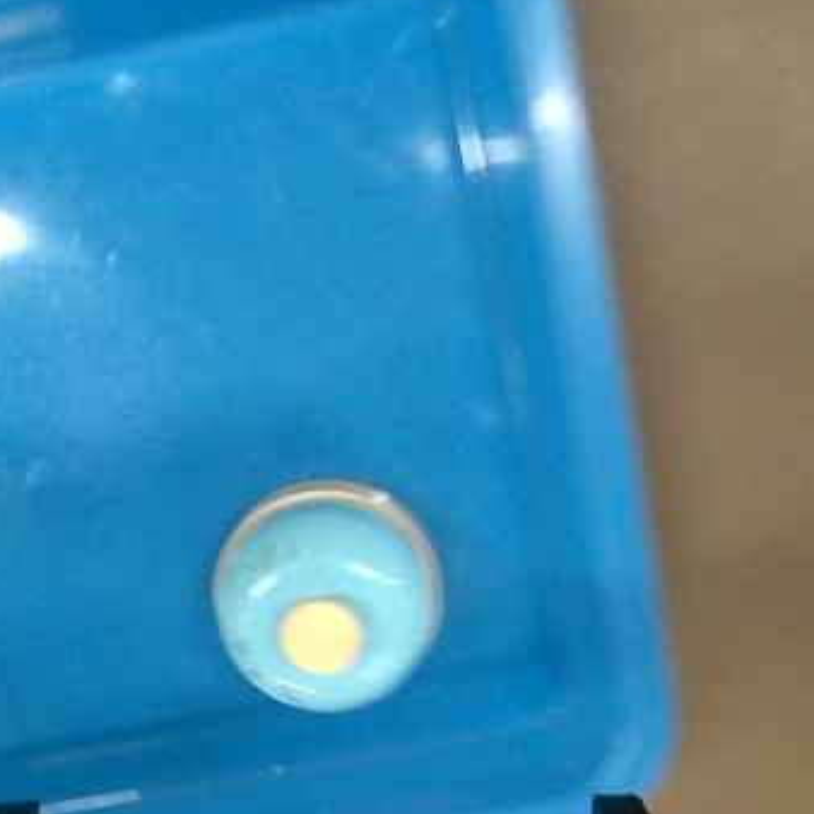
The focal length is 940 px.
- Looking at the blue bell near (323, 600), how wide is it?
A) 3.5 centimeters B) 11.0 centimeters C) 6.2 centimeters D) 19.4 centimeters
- C
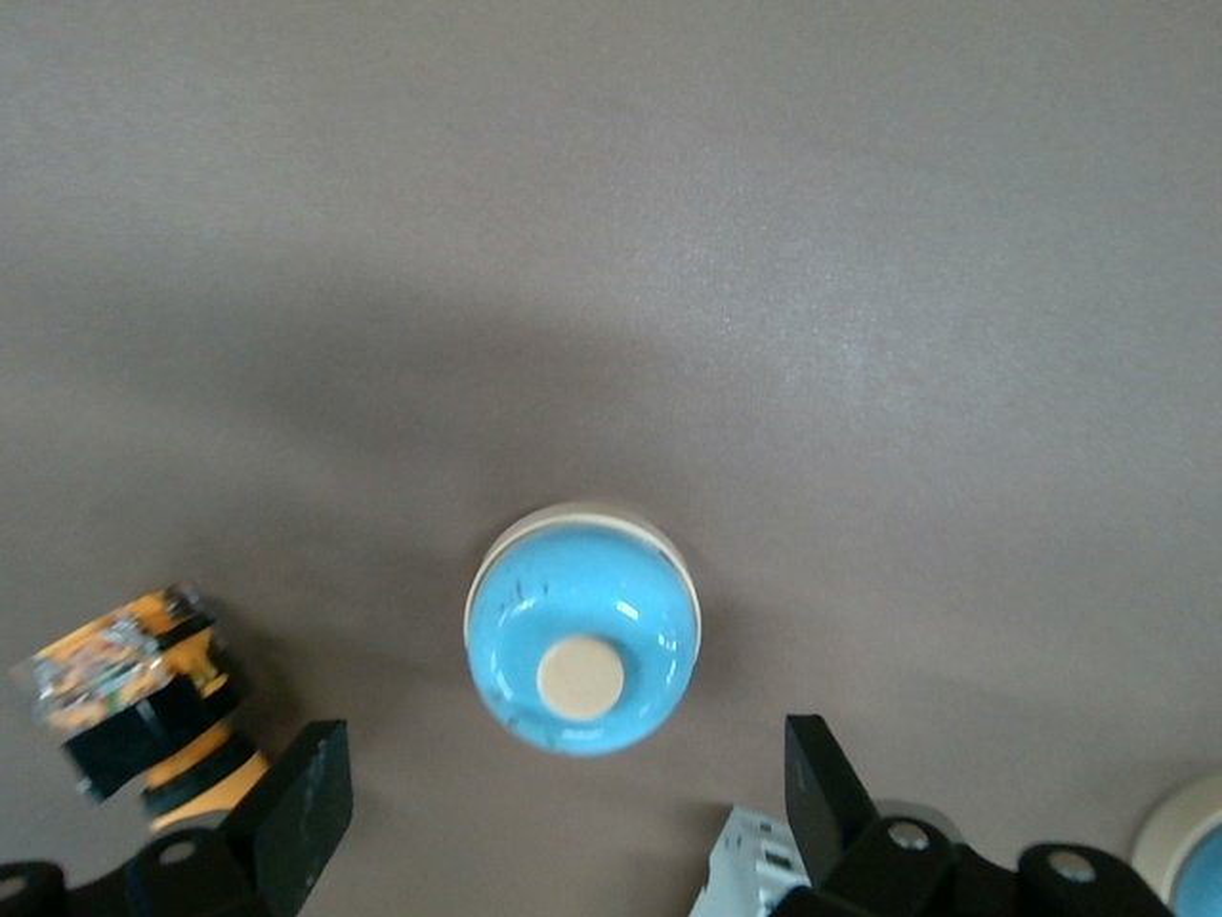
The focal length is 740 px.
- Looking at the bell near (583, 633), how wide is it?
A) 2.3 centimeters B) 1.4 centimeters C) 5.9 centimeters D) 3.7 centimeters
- C
